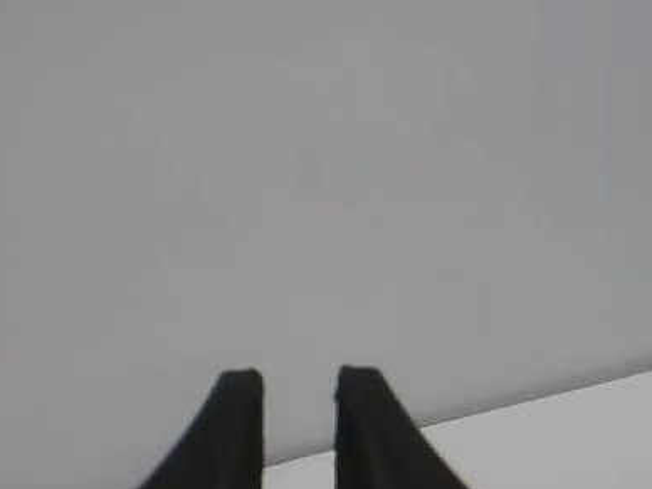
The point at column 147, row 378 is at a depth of 21.6 inches.
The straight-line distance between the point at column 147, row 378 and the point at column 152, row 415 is 1.2 inches.
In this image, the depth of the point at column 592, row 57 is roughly 20.1 inches.
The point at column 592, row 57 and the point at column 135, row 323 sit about 12.3 inches from each other.
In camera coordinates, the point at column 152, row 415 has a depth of 22.2 inches.
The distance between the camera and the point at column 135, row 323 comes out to 20.7 inches.
